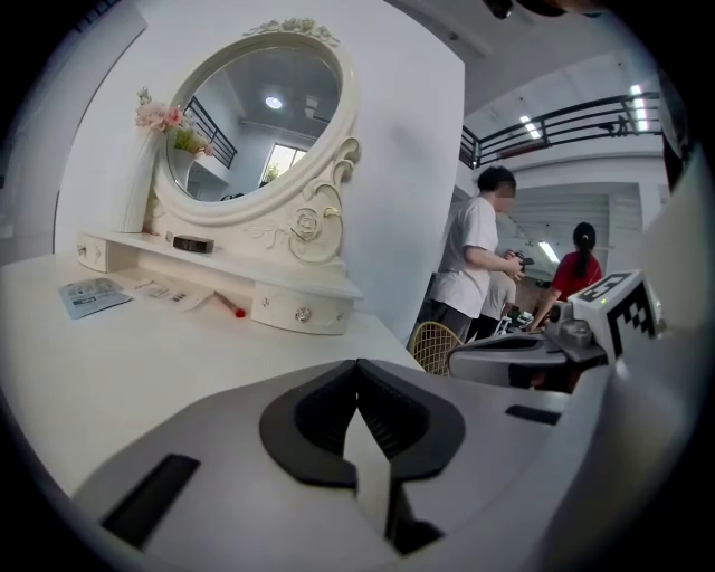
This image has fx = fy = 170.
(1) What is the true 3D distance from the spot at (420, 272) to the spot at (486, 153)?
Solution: 366.6 cm
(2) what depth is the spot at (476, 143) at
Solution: 224.3 cm
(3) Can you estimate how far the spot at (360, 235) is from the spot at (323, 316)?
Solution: 24.0 cm
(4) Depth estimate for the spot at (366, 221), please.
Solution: 41.9 cm
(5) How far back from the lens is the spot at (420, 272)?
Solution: 49.6 cm
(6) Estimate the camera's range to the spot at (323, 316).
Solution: 27.9 cm
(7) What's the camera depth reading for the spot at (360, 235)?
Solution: 42.2 cm
